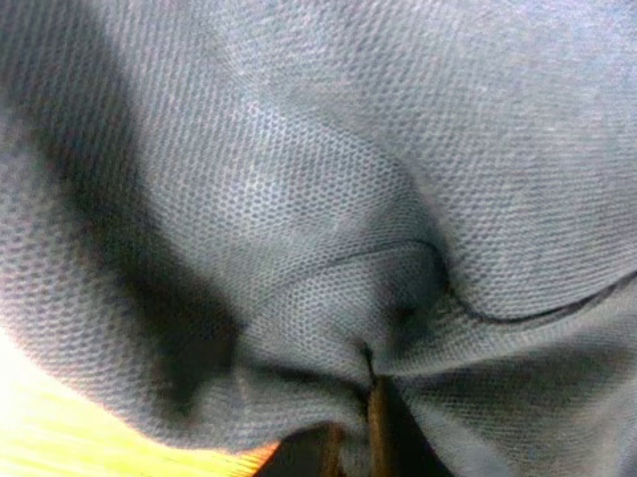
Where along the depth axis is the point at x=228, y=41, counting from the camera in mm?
~72 mm
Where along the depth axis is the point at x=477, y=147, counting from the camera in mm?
~75 mm
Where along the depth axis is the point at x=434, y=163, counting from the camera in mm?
~75 mm
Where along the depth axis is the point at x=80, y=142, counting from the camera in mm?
~73 mm
